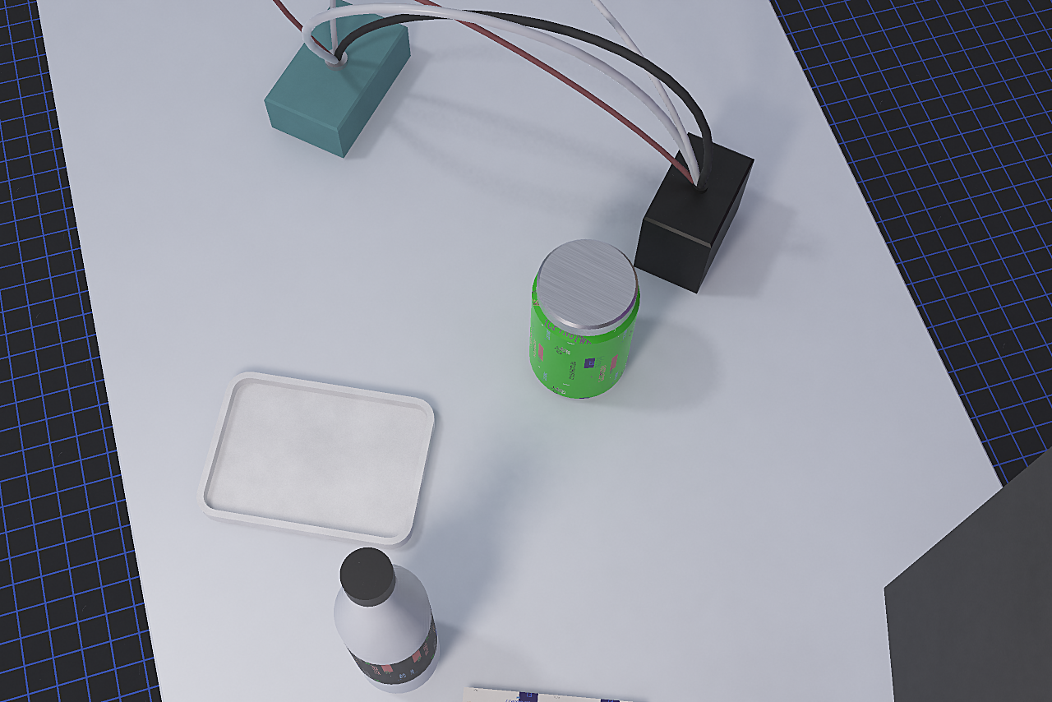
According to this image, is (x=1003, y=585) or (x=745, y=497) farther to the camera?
(x=745, y=497)

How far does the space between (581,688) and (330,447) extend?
0.265 metres

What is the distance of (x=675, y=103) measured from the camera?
1.104m

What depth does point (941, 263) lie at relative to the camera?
1.988 meters

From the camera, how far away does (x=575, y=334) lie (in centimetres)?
88.3

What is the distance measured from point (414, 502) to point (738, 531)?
24.7 cm

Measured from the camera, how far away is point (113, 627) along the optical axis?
5.675ft

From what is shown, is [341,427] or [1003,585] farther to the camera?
[341,427]

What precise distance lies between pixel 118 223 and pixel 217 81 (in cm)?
16.1

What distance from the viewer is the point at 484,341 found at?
1.005m

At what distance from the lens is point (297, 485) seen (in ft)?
3.116

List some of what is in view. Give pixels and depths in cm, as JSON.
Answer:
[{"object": "bottle", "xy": [386, 621], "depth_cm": 73.7}, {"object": "tray", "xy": [317, 460], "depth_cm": 95.8}]

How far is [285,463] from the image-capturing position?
0.957m

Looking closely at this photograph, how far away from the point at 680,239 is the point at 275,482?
36.4 cm

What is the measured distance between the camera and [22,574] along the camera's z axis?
175.8 cm

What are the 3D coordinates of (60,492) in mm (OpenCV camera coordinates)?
(-681, 207, 1809)

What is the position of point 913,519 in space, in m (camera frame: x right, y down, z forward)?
(0.297, 0.130, 0.949)

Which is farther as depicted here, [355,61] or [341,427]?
[355,61]
